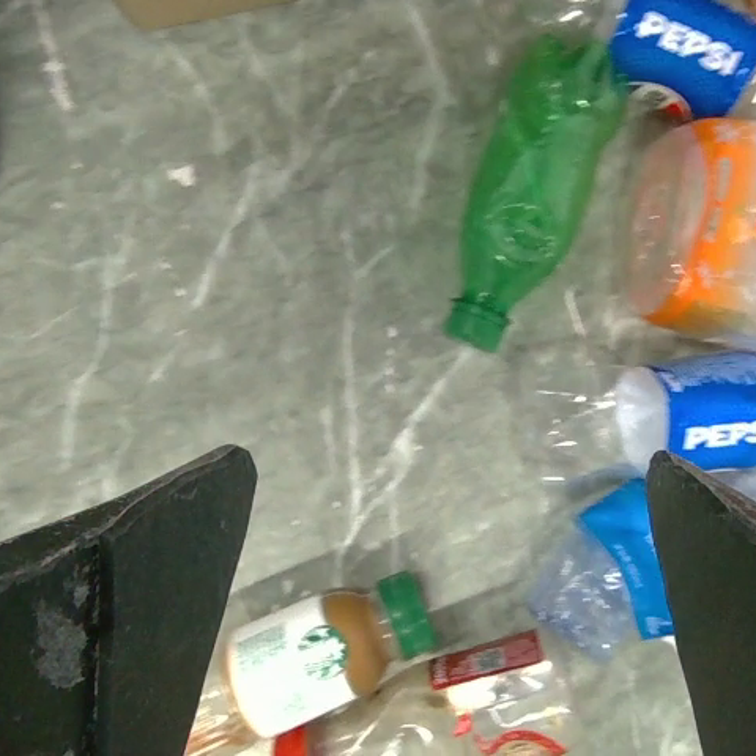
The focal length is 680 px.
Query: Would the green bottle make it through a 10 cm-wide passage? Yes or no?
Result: yes
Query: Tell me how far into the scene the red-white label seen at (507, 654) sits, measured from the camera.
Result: about 32 cm
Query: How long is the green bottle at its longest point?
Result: about 16 cm
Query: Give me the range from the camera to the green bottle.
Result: about 33 cm
